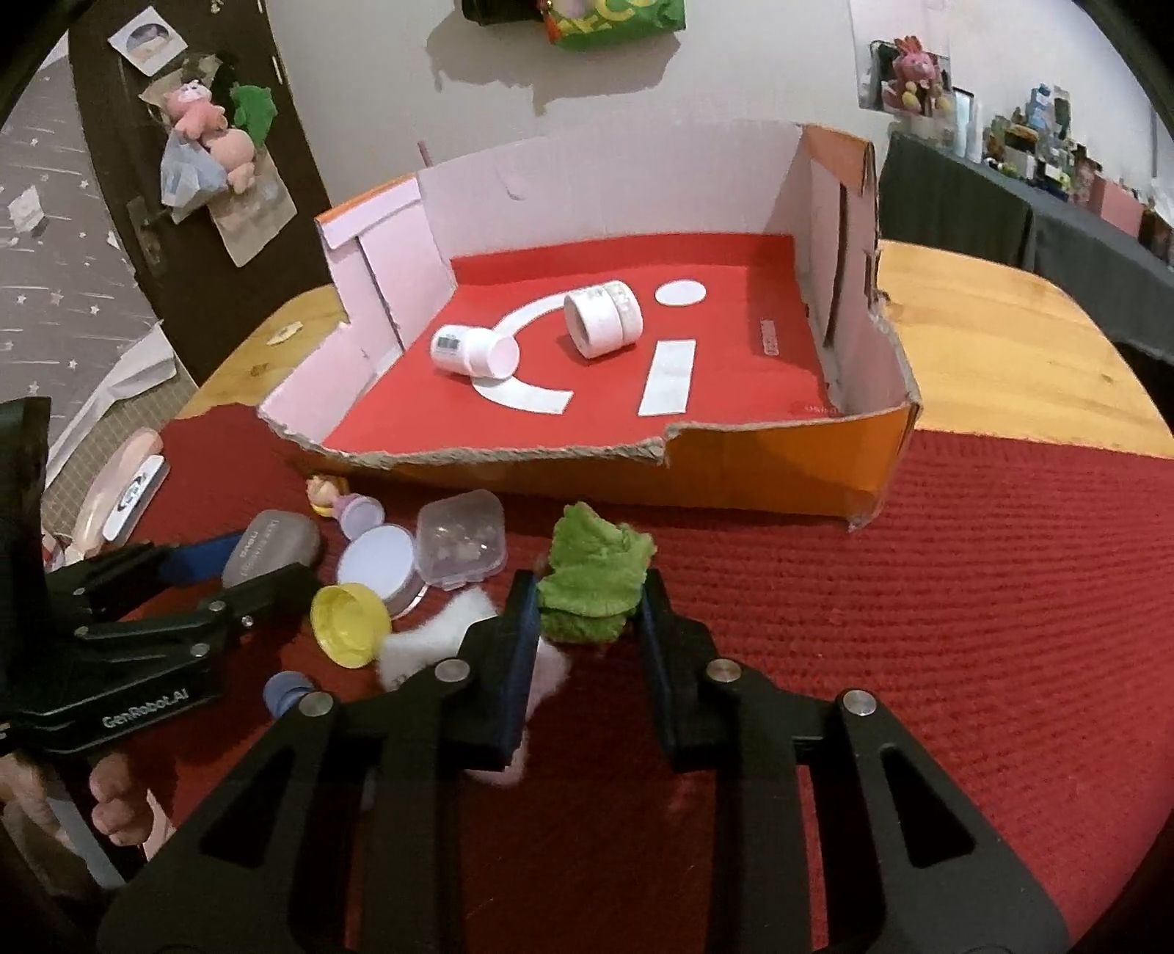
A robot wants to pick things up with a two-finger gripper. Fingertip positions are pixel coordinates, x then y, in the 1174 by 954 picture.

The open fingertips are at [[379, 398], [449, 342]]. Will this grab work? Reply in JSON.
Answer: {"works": false, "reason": "misses"}

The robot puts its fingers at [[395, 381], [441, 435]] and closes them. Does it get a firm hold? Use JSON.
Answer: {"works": false, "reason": "misses"}

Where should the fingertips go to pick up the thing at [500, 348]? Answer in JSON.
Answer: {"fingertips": [[428, 363], [533, 375]]}

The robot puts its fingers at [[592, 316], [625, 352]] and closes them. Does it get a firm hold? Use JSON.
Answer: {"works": true}

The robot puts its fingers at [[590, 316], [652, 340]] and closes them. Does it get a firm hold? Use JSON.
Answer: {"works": true}

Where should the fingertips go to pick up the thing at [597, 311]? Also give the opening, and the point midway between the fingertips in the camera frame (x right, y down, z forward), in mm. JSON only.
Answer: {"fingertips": [[560, 338], [649, 318]], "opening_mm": 51, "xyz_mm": [12, -77, 241]}

